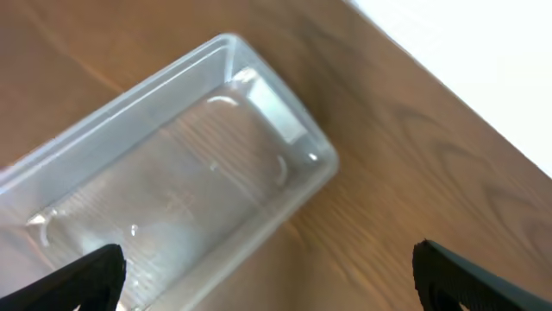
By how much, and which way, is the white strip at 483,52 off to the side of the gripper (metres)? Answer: 0.282 metres right.
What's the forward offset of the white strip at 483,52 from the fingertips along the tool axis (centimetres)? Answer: About 33.4 centimetres.
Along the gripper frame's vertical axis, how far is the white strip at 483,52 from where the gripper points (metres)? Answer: 0.032 metres up.
